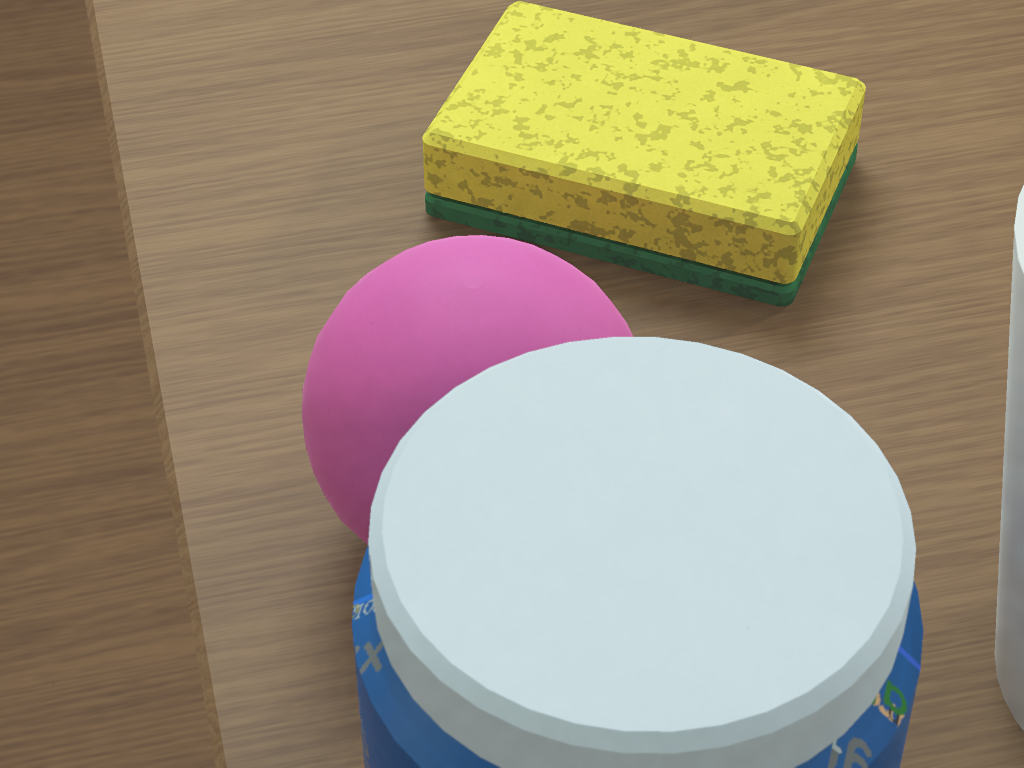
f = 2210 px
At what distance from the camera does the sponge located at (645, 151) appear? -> I'd estimate 49.3 cm.
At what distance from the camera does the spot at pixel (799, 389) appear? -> I'd estimate 32.6 cm.
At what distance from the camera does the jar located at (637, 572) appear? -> I'd estimate 30.1 cm.
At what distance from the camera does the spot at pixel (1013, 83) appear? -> I'd estimate 54.8 cm.
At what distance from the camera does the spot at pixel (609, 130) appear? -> I'd estimate 49.8 cm.
